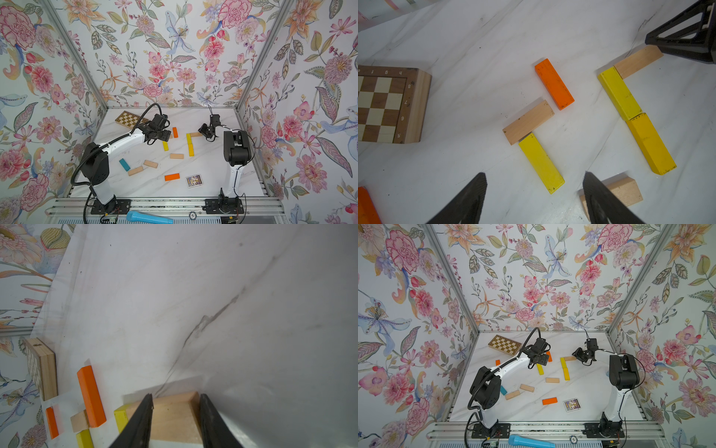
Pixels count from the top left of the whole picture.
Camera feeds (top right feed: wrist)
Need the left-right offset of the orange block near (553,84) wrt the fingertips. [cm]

3.2 right

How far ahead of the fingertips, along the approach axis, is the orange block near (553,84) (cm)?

15.4

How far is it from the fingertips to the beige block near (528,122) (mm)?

121

